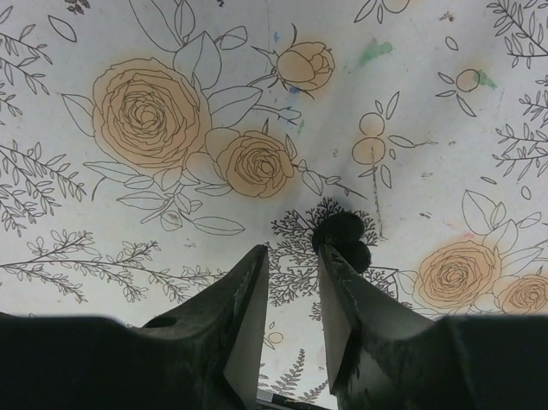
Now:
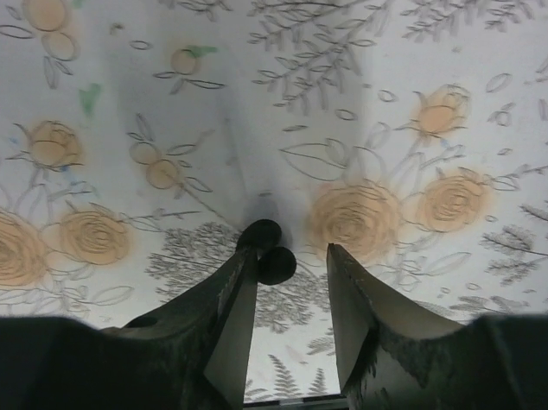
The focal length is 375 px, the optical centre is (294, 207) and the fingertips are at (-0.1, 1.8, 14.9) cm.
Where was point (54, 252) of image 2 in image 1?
[206, 155]
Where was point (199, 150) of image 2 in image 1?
[412, 151]
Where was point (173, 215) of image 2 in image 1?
[343, 188]
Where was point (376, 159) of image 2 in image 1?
[515, 236]
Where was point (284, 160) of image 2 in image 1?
[461, 198]
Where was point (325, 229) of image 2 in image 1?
[438, 267]
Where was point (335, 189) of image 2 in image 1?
[472, 241]
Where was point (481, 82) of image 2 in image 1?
out of view
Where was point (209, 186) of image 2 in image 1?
[392, 184]
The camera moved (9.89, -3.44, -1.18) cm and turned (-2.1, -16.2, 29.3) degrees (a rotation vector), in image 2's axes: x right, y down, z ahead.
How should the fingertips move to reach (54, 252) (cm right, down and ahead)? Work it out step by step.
Match in image 1: (206, 155)
Lens distortion: small
Without the rotation = (206, 155) rotated by (2.1, 16.2, -29.3) degrees = (292, 166)
Disparity in x = 292 - 54 = 238 px
Pixels from centre = 292 - 294 = -2 px
Depth = (focal length · move right - pixels from centre · move ahead) / disparity = (375 · 9.89 - (-2) · (-1.18)) / 238 = (3708.75 - 2.36) / 238 = 3706.39 / 238 = 15.6 cm
Right of the camera = (x - centre x) · depth / focal length = (54 - 294) · 15.6 / 375 = -10.0 cm
Down from the camera = (y - centre y) · depth / focal length = (252 - 207) · 15.6 / 375 = 1.9 cm
Offset = (right, down, depth) - fingertips = (-10.0, 1.9, 15.6) - (-0.1, 1.8, 14.9) = (-9.9, 0.1, 0.7) cm
Between the fingers? no
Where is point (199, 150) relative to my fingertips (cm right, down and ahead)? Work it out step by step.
Match in image 1: (412, 151)
Lens distortion: small
Without the rotation = (412, 151) rotated by (2.1, 16.2, -29.3) degrees = (485, 43)
Disparity in x = 485 - 199 = 286 px
Pixels from centre = 485 - 294 = 191 px
Depth = (focal length · move right - pixels from centre · move ahead) / disparity = (375 · 9.89 - 191 · (-1.18)) / 286 = (3708.75 - (-225.38)) / 286 = 3934.13 / 286 = 13.8 cm
Right of the camera = (x - centre x) · depth / focal length = (199 - 294) · 13.8 / 375 = -3.5 cm
Down from the camera = (y - centre y) · depth / focal length = (150 - 207) · 13.8 / 375 = -2.1 cm
Offset = (right, down, depth) - fingertips = (-3.5, -2.1, 13.8) - (-0.1, 1.8, 14.9) = (-3.4, -3.9, -1.1) cm
Between the fingers? no
